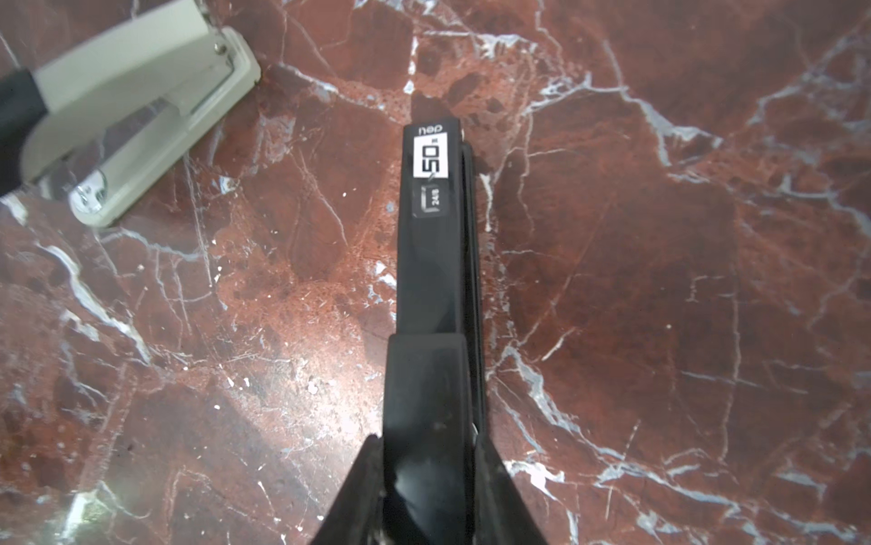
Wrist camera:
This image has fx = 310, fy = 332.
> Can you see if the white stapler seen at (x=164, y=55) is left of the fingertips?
Yes.
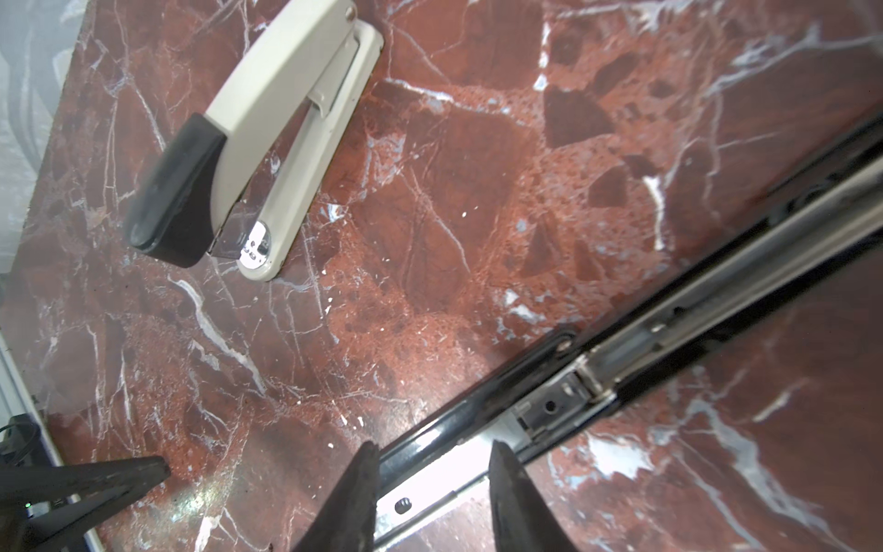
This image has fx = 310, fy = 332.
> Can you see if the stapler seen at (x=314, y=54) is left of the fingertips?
Yes.
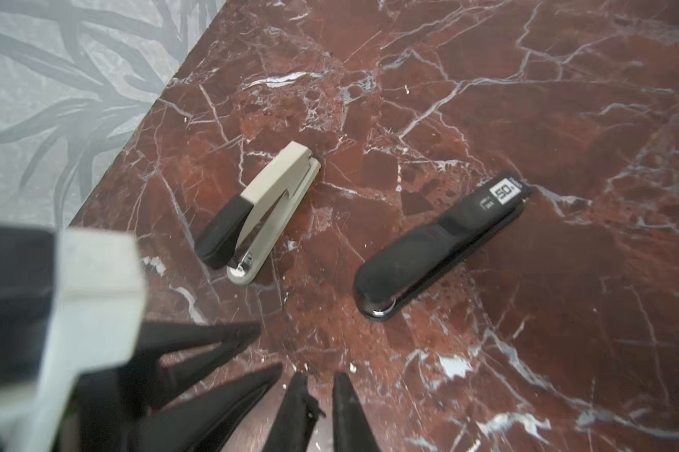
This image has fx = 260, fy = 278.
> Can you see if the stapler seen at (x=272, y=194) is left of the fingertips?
Yes.
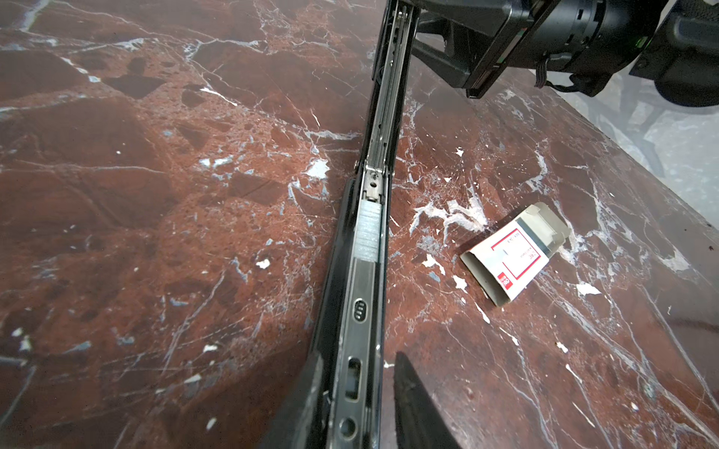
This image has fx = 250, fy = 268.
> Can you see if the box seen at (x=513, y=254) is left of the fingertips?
No.
